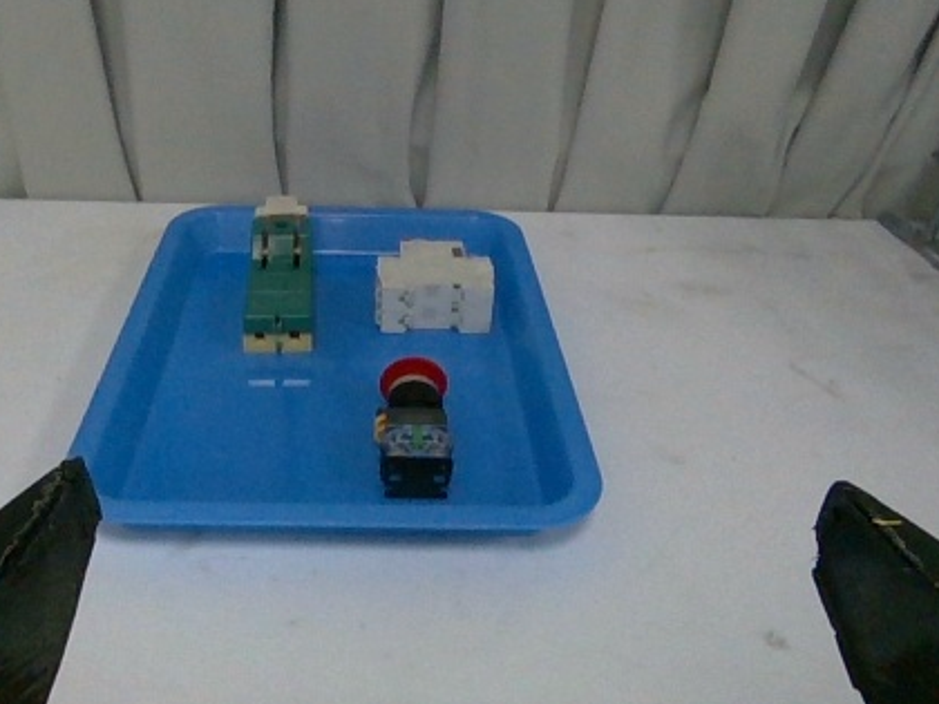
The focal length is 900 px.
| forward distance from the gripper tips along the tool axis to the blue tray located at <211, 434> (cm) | 32.0 |
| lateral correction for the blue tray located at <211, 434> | left |
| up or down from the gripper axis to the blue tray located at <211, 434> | down |
